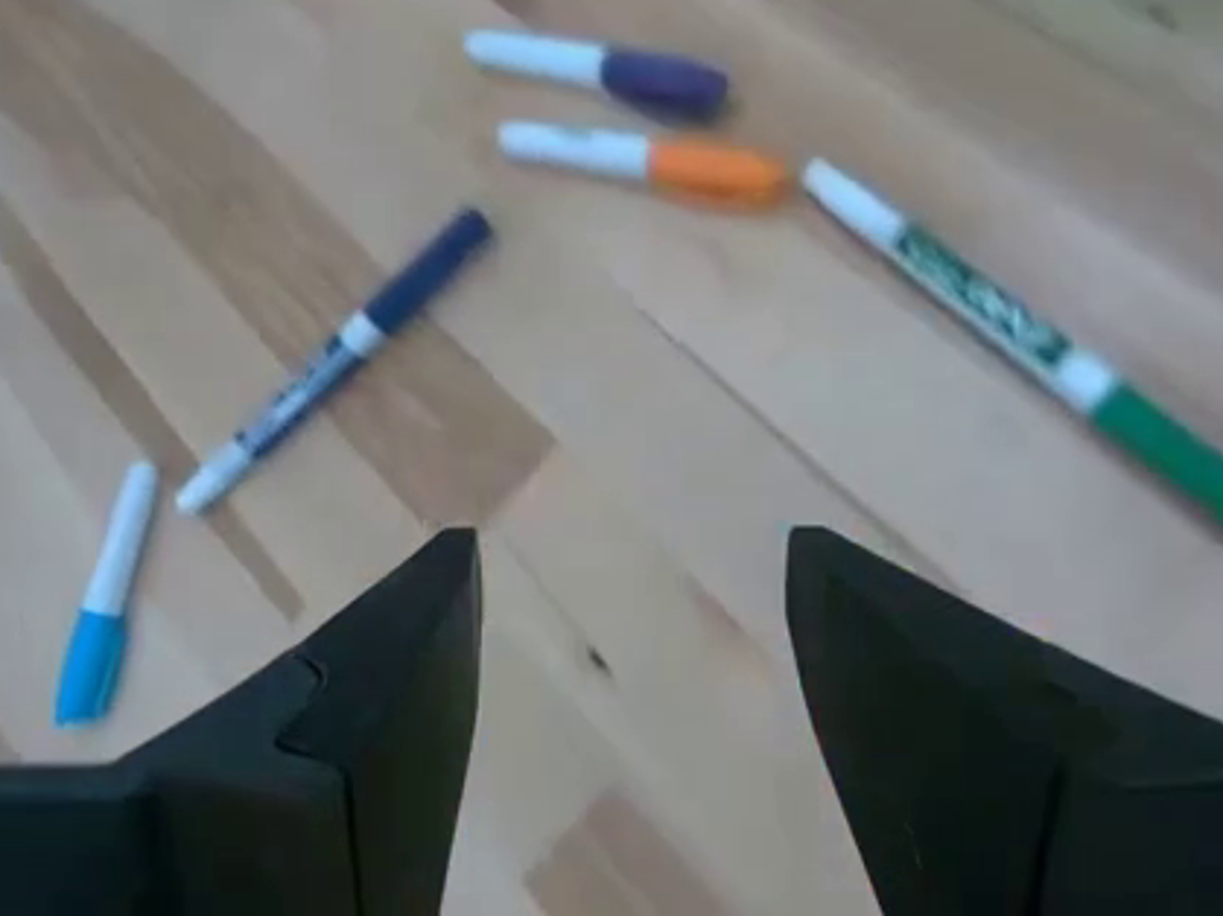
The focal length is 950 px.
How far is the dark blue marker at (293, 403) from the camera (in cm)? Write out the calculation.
Physical size: about 13.6 cm
Edges: (183, 513), (483, 218)
Size in the image = sqrt((483 - 183)^2 + (513 - 218)^2) = 421 px
Distance from the camera = focal length * physical size / size in the image = 950 * 13.6 / 421 = 30.7 cm
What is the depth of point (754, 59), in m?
0.270
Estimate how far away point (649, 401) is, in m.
0.262
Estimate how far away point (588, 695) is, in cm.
25.2
